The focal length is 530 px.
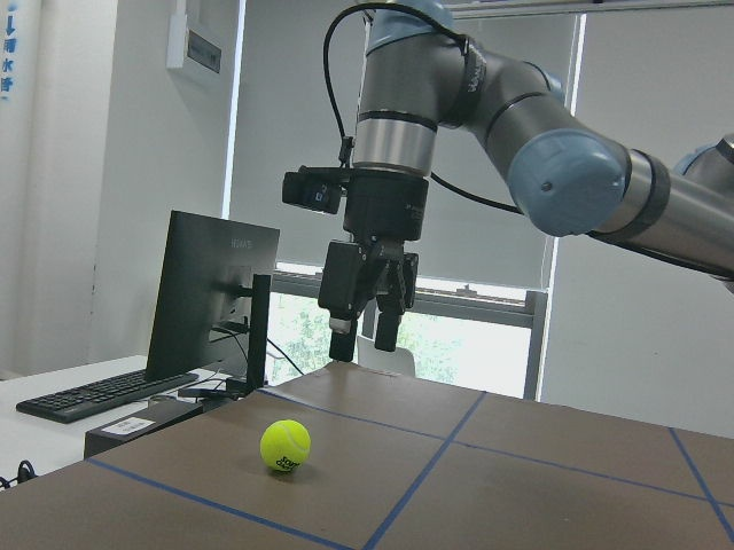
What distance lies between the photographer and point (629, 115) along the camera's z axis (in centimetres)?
221.5

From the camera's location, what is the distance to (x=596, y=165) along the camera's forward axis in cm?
40.4

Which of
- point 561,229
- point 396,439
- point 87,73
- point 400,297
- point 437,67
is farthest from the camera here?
point 87,73

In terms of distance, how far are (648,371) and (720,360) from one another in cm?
26.4

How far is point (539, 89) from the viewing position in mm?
464

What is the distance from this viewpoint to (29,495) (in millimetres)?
597

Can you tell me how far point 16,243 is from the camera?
223.7 cm

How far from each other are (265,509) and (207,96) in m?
2.484

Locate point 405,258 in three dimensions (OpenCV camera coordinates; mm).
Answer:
(39, -19, 542)

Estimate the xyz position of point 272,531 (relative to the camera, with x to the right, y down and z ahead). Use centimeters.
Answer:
(-10.3, 27.7, 58.1)

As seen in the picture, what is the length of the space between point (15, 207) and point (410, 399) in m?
1.968

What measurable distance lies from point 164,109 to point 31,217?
0.734 m

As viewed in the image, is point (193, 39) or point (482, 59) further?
point (193, 39)

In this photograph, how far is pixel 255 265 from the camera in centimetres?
130.9

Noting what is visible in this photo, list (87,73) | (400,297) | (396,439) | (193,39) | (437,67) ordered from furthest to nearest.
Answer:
(193,39)
(87,73)
(396,439)
(400,297)
(437,67)

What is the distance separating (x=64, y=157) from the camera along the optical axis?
2.177m

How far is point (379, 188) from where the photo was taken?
0.475 m

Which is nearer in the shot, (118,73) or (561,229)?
(561,229)

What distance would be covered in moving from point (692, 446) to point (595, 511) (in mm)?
462

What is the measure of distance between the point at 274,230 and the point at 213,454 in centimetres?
74.6

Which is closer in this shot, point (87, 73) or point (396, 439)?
point (396, 439)

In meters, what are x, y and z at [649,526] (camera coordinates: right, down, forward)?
(0.365, 0.323, 0.685)

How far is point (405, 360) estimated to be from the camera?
210.0 centimetres
